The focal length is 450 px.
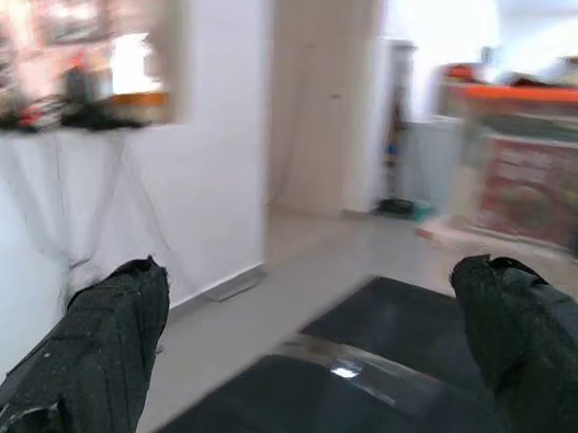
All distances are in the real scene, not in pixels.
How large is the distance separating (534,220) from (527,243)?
44mm

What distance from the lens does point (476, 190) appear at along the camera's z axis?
2.880ft

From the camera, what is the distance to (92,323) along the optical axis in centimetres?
7.1

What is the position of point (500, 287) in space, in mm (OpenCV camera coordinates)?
(40, 14, 86)

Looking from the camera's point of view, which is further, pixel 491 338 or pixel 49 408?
pixel 491 338

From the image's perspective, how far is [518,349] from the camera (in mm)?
77

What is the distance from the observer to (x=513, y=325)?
0.079m

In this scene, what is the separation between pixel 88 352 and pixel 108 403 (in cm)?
1.1

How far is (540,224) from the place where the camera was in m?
0.819

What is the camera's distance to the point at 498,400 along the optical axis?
8.4 cm

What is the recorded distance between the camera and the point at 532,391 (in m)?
0.074

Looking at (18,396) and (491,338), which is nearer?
(18,396)

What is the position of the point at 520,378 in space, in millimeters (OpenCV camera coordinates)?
(40, 28, 77)

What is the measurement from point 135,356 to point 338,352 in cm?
41.7

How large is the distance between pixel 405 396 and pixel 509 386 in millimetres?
360

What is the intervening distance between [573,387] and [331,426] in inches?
13.18

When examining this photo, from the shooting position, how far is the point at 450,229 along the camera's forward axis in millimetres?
915

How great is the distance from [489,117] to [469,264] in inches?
33.41

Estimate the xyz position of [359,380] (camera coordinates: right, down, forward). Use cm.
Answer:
(6.7, 15.9, 42.7)

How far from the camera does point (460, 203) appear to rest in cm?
90.3
